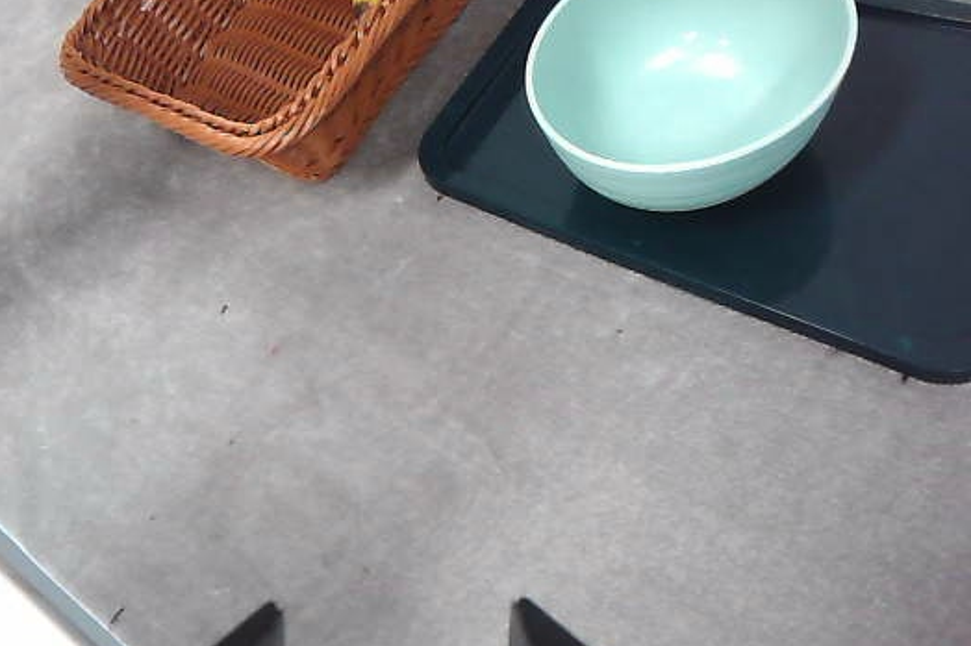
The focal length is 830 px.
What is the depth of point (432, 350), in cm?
37.3
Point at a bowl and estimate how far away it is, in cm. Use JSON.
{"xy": [692, 89], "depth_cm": 37.3}
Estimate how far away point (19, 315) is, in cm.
47.7
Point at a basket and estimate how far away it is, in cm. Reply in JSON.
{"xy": [258, 63], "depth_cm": 48.4}
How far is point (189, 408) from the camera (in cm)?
40.7
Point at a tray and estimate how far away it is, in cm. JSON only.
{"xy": [879, 265], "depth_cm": 31.6}
